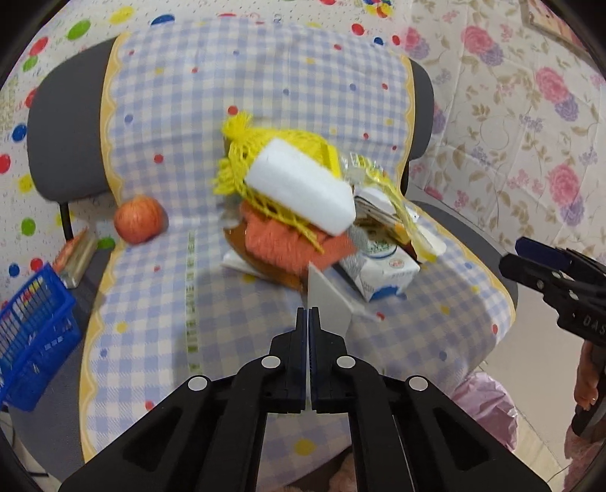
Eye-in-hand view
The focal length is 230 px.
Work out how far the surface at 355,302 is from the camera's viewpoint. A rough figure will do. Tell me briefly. Maybe 0.23 m.
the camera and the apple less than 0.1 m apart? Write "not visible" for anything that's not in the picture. no
